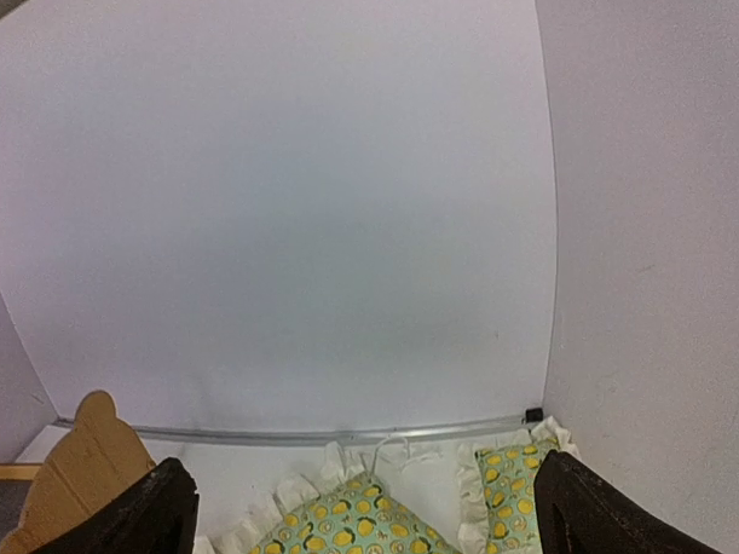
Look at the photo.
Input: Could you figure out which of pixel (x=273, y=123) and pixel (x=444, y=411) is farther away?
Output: pixel (x=444, y=411)
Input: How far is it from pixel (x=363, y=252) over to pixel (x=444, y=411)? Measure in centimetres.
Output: around 33.1 cm
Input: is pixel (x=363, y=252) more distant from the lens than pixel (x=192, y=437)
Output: no
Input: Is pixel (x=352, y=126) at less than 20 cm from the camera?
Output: no
